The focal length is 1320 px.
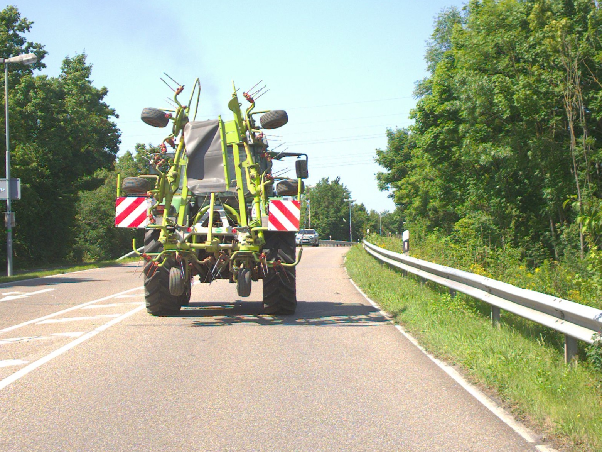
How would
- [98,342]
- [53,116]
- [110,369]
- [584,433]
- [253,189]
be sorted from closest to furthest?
1. [584,433]
2. [110,369]
3. [98,342]
4. [253,189]
5. [53,116]

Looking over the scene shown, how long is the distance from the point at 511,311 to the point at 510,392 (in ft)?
16.5

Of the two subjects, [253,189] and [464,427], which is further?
[253,189]

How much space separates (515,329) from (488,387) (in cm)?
317

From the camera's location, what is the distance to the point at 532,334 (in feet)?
47.8

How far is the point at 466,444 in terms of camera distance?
8.68m

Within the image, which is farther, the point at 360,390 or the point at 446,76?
the point at 446,76

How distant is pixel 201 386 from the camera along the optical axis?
11636 millimetres

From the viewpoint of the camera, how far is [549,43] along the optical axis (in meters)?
37.5

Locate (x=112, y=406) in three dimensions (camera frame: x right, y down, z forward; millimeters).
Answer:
(-1483, 1408, 10359)

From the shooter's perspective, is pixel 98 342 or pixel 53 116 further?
pixel 53 116

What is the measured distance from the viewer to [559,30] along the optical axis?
35.7 metres

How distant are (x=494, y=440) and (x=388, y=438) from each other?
2.30 ft

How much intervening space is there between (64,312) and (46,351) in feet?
19.4

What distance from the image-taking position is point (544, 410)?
9759 mm

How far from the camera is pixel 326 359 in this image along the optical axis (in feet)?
45.8

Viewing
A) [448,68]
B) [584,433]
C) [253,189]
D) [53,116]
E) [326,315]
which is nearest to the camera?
[584,433]

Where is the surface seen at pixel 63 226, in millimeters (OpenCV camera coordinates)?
(-10949, 44, 60604)

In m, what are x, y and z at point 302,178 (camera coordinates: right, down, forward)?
(0.02, -0.66, 18.31)

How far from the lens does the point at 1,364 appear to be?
43.7 feet

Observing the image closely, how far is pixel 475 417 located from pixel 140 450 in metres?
2.67

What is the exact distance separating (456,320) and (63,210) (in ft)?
149

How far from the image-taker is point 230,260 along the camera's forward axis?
63.9ft
